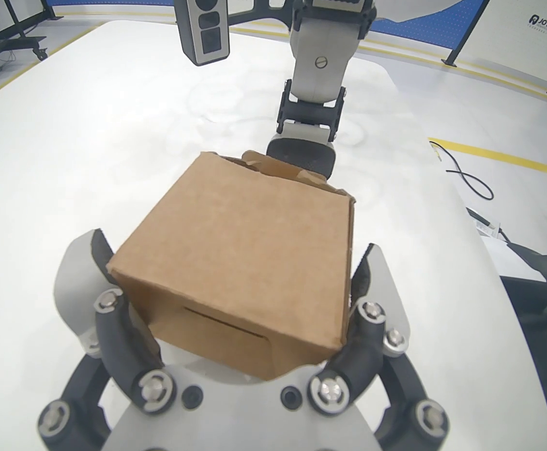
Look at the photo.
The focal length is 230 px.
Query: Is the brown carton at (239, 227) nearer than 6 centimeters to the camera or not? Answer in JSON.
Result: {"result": false}
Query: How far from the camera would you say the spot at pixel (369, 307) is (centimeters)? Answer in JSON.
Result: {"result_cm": 8.6}
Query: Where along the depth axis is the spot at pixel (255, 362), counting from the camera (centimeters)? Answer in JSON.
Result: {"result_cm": 10.0}
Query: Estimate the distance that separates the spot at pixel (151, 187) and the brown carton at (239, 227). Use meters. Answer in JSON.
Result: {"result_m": 0.148}
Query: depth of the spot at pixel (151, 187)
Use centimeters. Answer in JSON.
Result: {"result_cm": 19.8}
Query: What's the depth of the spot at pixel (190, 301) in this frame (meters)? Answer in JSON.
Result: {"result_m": 0.072}
